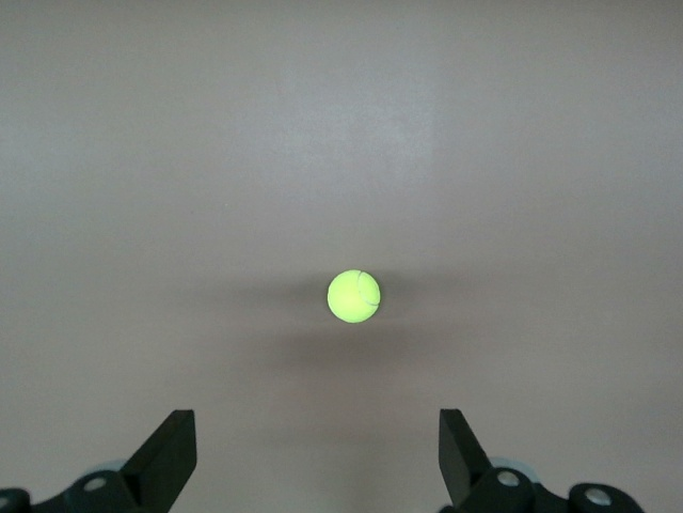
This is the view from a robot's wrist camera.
Ignoring sideways offset, the yellow-green tennis ball is ahead of the fingertips along the gripper's pointing direction by 13.1 in.
Horizontally, the yellow-green tennis ball is offset from the gripper to the right.
